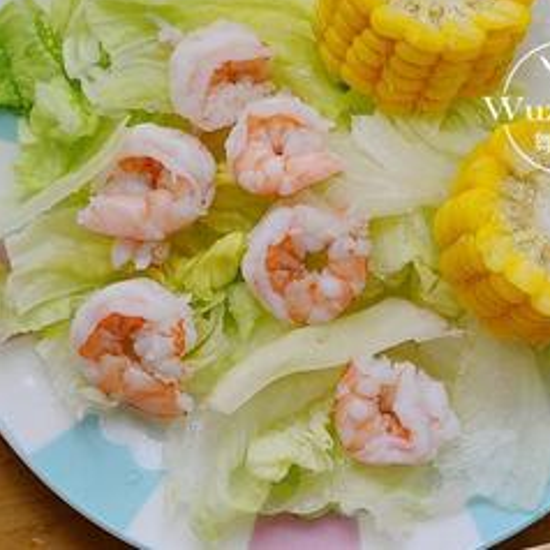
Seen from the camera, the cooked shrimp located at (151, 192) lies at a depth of 24.8 inches.
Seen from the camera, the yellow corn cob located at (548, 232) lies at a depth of 24.5 inches.
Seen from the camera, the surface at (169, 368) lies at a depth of 24.7 inches.
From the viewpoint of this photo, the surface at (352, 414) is 24.7 inches away.
